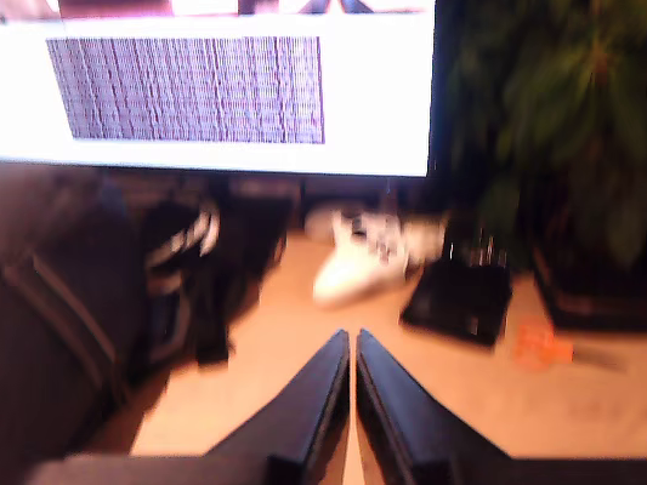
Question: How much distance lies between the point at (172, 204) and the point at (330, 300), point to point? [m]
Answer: That's roughly 0.271 m.

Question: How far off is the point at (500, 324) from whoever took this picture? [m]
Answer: Roughly 0.502 m from the viewpoint.

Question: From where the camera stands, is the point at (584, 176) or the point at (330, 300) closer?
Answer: The point at (584, 176) is closer.

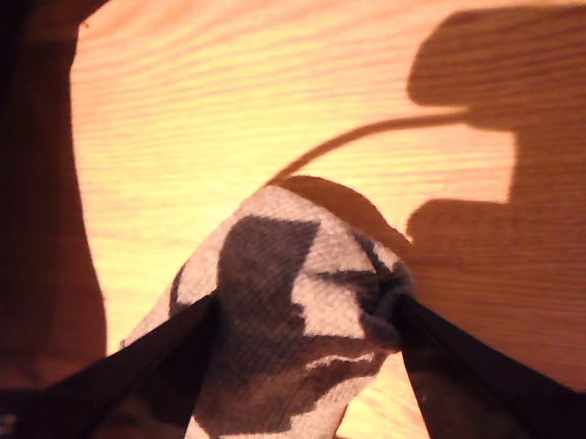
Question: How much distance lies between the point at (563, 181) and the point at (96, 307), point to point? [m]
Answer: That's roughly 0.180 m.

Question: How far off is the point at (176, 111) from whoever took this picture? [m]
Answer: Roughly 0.161 m from the viewpoint.

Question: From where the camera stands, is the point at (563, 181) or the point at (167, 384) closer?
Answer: The point at (167, 384) is closer.

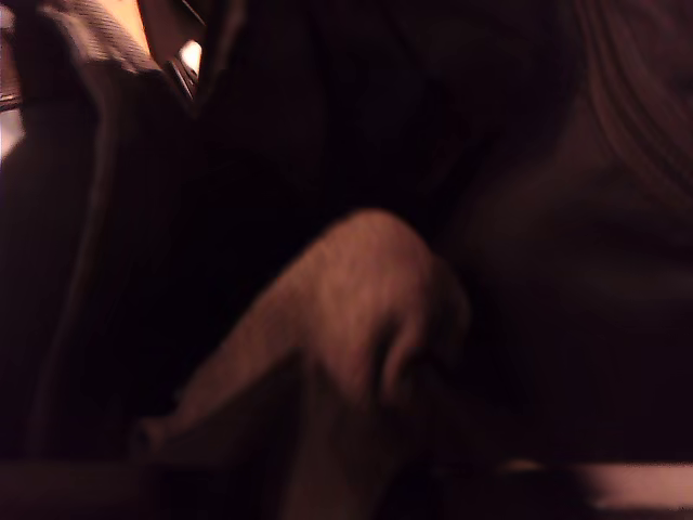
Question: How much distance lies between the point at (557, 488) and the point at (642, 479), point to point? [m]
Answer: That's roughly 0.010 m.

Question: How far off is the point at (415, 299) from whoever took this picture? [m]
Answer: Roughly 0.124 m from the viewpoint.

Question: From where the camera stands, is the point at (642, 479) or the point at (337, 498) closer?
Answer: The point at (642, 479) is closer.

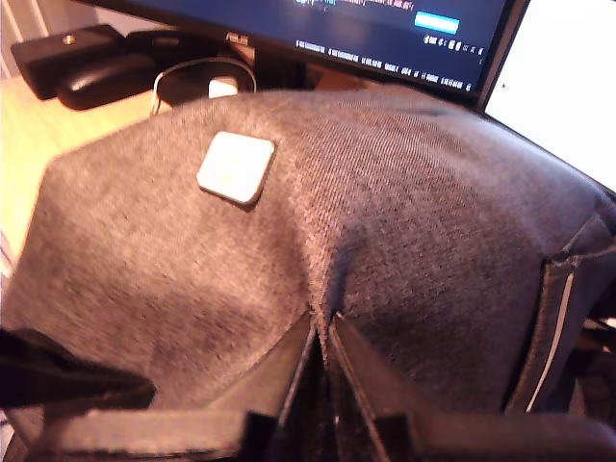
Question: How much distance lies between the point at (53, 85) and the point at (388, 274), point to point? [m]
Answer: That's roughly 0.682 m.

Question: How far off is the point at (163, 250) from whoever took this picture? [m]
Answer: Roughly 0.202 m from the viewpoint.

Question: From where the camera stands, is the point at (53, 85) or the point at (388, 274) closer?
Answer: The point at (388, 274) is closer.

